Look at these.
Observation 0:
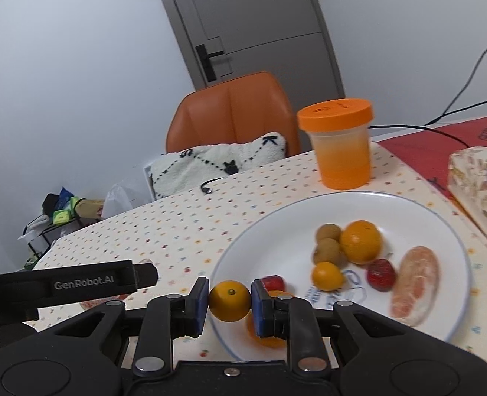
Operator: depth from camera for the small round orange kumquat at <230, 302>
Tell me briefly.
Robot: About 11.6 cm.
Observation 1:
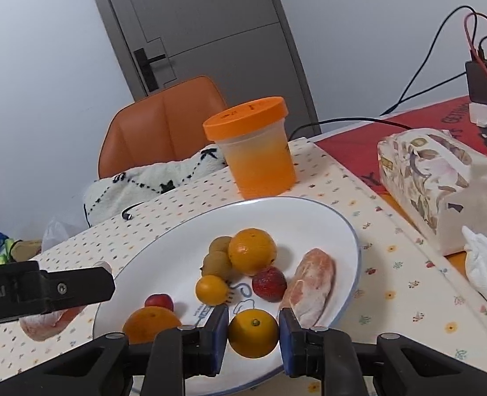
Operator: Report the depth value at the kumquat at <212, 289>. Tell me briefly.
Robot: Estimated at 23.7 cm.
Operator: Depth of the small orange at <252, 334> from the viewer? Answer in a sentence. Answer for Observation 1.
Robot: Its depth is about 11.4 cm.
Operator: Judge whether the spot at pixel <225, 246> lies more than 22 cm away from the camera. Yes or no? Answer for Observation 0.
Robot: yes
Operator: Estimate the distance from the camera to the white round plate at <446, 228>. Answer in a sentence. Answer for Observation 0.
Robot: It's 17.9 cm away.
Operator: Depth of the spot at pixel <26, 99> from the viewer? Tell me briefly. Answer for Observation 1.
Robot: Approximately 144.8 cm.
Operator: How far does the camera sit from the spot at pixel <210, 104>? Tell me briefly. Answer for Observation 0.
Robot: Roughly 93.0 cm from the viewpoint.
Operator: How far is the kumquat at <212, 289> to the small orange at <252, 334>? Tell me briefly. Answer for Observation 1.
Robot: Somewhere around 12.6 cm.
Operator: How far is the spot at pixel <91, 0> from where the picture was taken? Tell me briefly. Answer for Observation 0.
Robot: Approximately 121.6 cm.
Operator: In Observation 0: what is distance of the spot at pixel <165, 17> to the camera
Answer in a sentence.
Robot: It's about 134.3 cm away.
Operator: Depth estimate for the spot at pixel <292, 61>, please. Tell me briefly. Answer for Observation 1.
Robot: Depth: 166.6 cm.
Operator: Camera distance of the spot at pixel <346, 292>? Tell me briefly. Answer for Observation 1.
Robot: 17.2 cm or so.
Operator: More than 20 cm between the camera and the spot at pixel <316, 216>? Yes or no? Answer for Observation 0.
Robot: yes
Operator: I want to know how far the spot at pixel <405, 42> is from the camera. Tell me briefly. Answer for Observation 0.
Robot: Maybe 80.2 cm.
